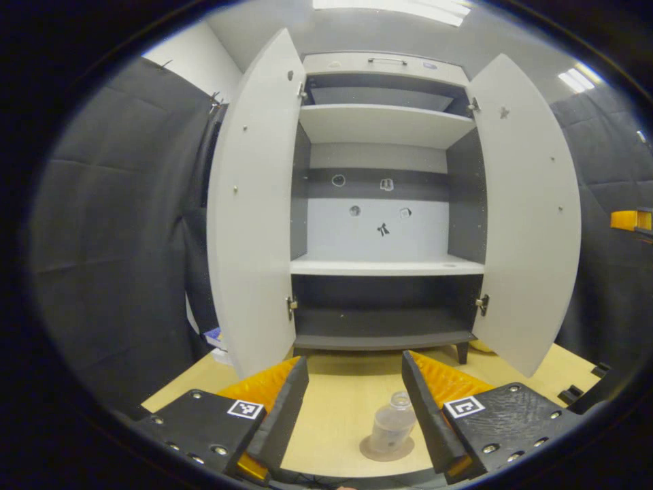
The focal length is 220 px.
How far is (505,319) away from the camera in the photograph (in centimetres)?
31.8

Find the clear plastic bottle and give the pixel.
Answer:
[392, 425]

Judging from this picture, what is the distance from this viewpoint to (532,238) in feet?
0.860

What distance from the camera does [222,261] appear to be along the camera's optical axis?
0.793ft

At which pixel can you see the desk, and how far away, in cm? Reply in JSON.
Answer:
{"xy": [334, 408], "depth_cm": 36.3}

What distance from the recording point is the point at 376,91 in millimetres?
538

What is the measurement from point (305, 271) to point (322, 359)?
33.9 cm

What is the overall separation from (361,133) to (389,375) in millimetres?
841

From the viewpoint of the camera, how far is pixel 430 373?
0.316ft

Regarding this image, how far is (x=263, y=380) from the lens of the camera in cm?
10.3

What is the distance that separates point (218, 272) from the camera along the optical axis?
234mm

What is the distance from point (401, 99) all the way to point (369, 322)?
2.793ft

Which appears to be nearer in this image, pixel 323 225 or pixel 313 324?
pixel 313 324

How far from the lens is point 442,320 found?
54.8 centimetres

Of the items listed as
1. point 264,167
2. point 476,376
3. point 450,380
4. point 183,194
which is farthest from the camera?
point 183,194

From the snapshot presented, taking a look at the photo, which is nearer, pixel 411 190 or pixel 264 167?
pixel 264 167

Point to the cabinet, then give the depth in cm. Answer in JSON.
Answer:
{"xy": [385, 265], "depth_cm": 51.5}

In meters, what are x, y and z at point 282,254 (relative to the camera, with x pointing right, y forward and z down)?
(-0.092, 0.446, 0.021)

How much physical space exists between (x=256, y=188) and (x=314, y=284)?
0.483 m

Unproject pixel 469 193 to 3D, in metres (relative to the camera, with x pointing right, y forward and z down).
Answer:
(0.420, 0.528, -0.178)
